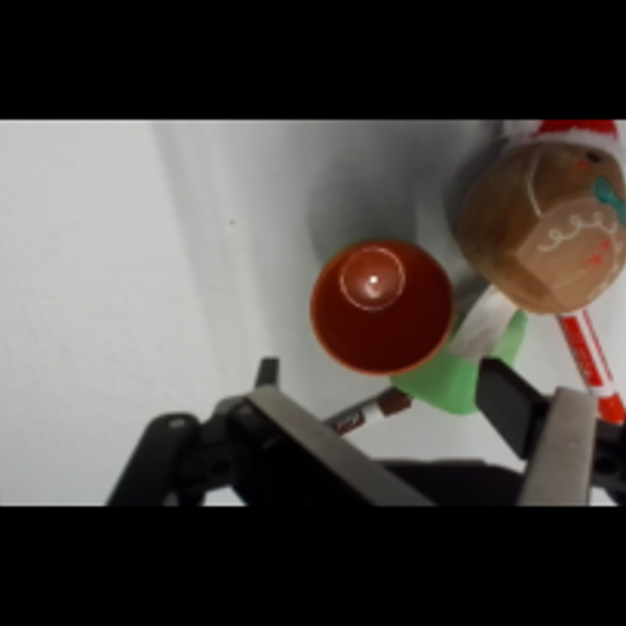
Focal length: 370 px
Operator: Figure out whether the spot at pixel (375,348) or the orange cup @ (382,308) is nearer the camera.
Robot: The spot at pixel (375,348)
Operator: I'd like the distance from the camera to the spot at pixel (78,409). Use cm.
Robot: 36.9 centimeters
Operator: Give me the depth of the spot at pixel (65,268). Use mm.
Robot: 325 millimeters
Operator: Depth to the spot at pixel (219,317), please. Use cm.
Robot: 32.3 centimeters
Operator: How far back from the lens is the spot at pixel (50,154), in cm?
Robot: 29.8 centimeters
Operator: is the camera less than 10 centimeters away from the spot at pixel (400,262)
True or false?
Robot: False
